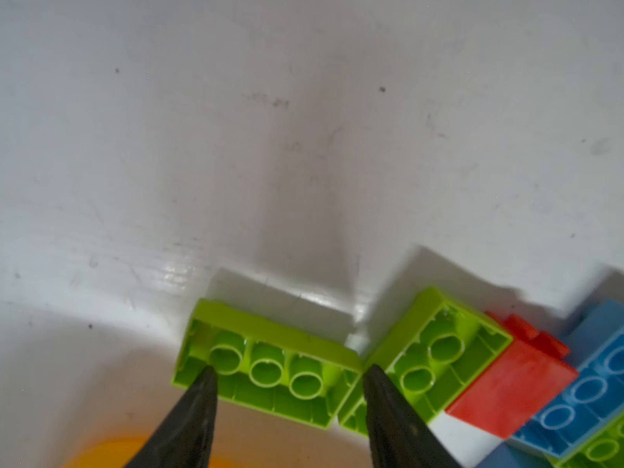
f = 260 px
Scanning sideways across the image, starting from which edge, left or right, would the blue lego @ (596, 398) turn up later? Left.
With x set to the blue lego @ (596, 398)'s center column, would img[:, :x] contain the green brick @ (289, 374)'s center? Yes.
